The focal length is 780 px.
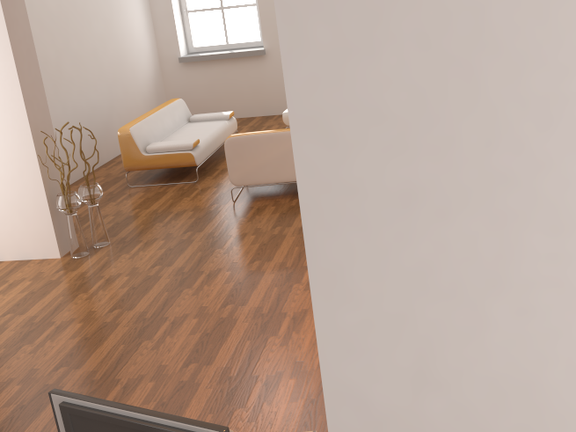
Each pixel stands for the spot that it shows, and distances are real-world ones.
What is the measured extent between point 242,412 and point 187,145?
4971mm

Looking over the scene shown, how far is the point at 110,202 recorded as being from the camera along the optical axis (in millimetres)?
8195

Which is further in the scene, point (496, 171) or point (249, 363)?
point (249, 363)

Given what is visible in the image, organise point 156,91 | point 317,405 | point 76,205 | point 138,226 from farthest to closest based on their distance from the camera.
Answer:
point 156,91
point 138,226
point 76,205
point 317,405

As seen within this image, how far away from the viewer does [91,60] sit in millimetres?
9921

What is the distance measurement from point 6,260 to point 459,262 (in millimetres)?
6396

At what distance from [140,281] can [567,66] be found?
528cm

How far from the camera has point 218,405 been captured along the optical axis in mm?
4017

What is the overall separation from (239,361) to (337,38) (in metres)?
3.74

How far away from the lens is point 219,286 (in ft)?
18.3

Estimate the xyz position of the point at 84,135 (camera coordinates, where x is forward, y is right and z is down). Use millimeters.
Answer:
(9630, -2448, -976)

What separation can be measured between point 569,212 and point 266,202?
6633mm

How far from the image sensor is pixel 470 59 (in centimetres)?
85

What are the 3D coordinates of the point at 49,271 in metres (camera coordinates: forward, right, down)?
(6.36, -1.90, 0.44)

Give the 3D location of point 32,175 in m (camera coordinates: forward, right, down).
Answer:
(6.46, -2.06, -0.33)

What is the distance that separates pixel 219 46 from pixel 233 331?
8.13m

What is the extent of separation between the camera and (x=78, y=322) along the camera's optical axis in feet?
17.4

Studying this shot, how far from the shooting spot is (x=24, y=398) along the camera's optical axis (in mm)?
4377

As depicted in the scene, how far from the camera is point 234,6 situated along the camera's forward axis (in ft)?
39.4

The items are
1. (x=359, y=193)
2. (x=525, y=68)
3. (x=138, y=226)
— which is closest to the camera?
(x=525, y=68)

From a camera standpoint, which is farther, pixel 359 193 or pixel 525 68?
pixel 359 193

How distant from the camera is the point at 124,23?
432 inches

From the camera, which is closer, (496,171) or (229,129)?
(496,171)
